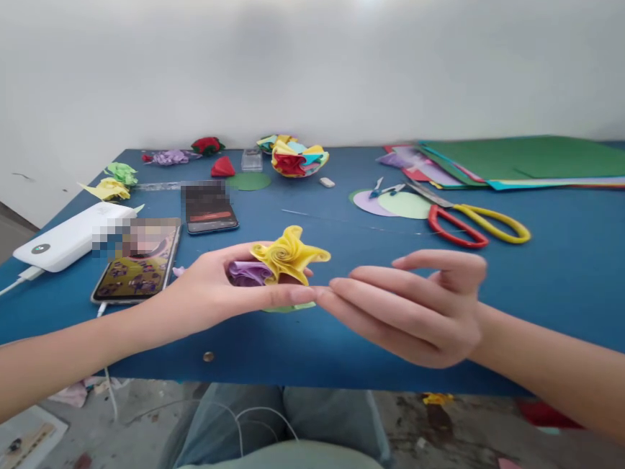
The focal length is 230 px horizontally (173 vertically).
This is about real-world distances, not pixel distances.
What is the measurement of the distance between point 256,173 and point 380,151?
0.322 m

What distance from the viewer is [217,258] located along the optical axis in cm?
15.3

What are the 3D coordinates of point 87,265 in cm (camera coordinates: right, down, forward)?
(-26.4, 5.0, 20.6)

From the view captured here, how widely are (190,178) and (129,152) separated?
0.253 metres

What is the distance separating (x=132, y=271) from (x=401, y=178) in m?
0.498

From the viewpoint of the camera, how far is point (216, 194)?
0.372 metres

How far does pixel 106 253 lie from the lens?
22.6 cm

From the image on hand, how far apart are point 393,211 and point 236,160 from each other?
34.3cm

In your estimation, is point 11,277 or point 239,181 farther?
point 239,181

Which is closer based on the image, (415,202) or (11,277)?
(11,277)

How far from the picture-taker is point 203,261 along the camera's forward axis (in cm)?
15.0

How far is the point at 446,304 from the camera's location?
0.137 metres

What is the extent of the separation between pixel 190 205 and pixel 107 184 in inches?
5.93

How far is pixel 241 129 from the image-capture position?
542 mm

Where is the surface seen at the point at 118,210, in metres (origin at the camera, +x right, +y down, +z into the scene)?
(-0.277, -0.049, 0.268)

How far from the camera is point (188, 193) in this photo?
0.363m

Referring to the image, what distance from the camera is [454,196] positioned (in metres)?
0.465

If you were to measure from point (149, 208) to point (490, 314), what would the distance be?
1.384 feet

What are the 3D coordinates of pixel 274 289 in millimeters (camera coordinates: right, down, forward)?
(-23, 45, 140)

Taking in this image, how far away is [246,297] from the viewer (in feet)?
0.431
